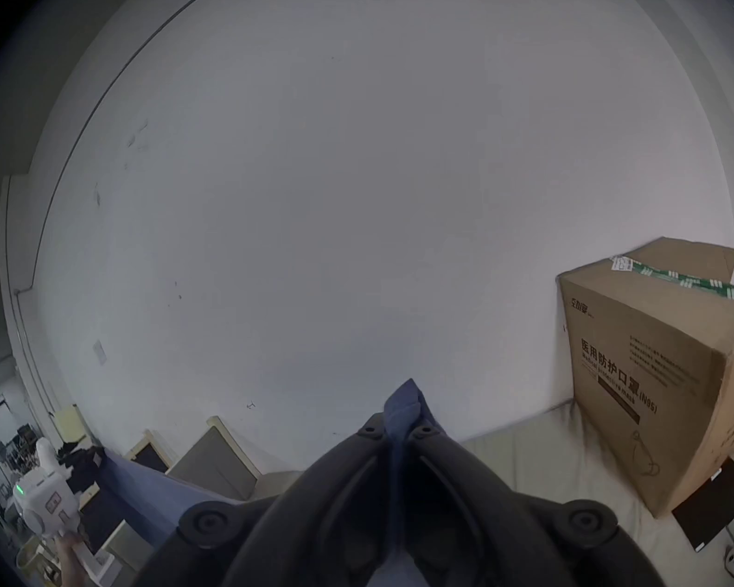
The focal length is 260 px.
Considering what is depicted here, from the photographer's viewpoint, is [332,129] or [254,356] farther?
[254,356]

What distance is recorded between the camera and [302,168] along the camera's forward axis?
74.6 cm

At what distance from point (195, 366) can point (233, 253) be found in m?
0.579

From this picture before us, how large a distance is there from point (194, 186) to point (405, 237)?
2.690 ft

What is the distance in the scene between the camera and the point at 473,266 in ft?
2.370

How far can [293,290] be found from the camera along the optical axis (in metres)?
0.839

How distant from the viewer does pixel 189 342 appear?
38.85 inches

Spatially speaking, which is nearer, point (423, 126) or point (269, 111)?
point (423, 126)

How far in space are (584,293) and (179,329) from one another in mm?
1493

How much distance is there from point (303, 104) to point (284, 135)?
0.400 feet

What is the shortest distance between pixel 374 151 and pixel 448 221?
0.976 feet

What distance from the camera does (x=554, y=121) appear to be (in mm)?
556

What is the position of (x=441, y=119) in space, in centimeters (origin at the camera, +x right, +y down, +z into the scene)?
(20.0, -50.8, 63.9)

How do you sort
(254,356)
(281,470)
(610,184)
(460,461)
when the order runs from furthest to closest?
(281,470)
(254,356)
(610,184)
(460,461)

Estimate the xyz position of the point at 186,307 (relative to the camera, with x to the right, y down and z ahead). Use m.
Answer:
(-0.763, 0.048, 0.949)

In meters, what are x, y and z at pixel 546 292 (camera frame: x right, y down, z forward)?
(0.559, -0.011, 0.694)

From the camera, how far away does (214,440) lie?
0.963 metres

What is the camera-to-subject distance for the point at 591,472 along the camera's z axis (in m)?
0.432

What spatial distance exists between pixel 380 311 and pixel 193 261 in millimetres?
755

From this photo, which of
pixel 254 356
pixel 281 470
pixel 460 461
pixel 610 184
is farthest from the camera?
pixel 281 470

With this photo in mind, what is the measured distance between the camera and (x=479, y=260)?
71.6cm

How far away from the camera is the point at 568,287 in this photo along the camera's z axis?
640mm
